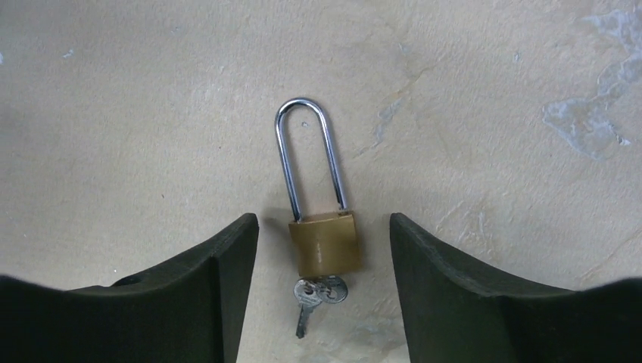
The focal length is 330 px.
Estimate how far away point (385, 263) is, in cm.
15.7
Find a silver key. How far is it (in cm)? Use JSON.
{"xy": [306, 295], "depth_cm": 16.4}
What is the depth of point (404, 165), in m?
0.147
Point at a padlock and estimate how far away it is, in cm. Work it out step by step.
Pixel: (322, 232)
Opposite edges: (296, 98), (331, 274)
Size in the image = √((331 − 296)² + (274 − 98)²) = 179 px
Real size ≈ 8.1 cm
Depth = focal length × real size ÷ size in the image = 330 × 8.1 ÷ 179 = 14.9 cm
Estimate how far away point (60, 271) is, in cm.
17.9
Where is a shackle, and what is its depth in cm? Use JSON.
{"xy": [300, 101], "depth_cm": 14.5}
